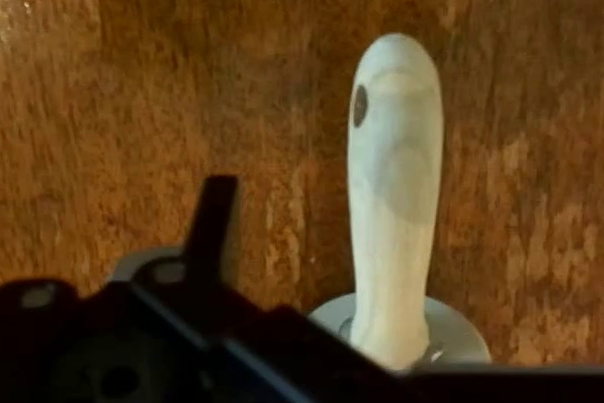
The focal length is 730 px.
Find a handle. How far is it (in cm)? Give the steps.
Location: (398, 123)
Endpoints: (349, 198), (437, 204)
Apparent span = sqrt((437 - 349)^2 + (204 - 198)^2) = 88 px
Real span: about 2.2 cm
Distance from the camera = focal length * real span / apparent span = 730 * 2.2 / 88 = 18.3 cm
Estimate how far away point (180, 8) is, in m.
0.188
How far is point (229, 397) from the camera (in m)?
0.094
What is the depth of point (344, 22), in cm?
19.7
